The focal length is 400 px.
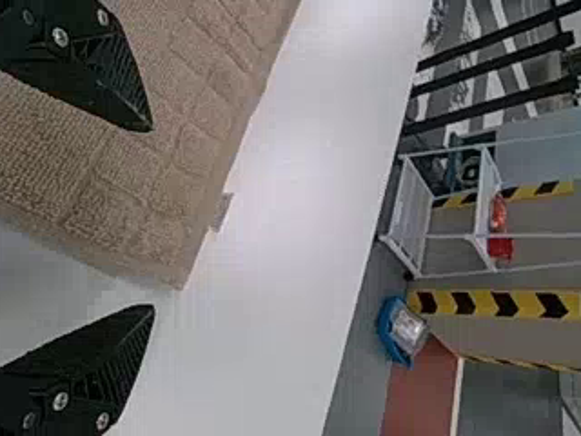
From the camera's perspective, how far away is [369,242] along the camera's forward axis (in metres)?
0.367

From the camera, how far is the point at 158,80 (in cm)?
22.0

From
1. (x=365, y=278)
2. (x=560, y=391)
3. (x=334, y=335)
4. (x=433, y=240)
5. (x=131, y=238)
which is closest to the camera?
(x=131, y=238)

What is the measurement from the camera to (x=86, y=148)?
188 millimetres

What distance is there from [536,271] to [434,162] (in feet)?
3.289

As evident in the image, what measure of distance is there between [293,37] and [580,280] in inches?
73.98

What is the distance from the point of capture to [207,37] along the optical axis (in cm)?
24.9

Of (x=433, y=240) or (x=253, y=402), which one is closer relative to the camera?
(x=253, y=402)

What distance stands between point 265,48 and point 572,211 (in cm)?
209.1

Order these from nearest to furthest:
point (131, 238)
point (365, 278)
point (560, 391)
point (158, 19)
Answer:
point (131, 238) → point (158, 19) → point (365, 278) → point (560, 391)

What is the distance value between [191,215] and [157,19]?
112mm

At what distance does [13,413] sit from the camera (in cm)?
11.3

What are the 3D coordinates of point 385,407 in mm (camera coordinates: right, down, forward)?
(454, 904, 1858)

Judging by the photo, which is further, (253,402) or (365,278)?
(365,278)

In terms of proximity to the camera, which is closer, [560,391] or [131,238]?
[131,238]

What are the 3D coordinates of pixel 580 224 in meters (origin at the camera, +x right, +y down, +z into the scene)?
(1.360, 0.030, 1.792)

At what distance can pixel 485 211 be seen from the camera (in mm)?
1789

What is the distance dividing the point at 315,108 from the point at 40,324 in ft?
0.805

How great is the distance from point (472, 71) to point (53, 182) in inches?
93.70

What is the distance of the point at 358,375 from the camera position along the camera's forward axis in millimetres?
1722

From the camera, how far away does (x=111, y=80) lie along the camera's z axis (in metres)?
0.151

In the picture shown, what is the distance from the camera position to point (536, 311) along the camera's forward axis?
1727 millimetres

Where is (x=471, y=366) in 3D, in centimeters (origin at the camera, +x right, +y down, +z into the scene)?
(128.2, 105.1, 274.5)
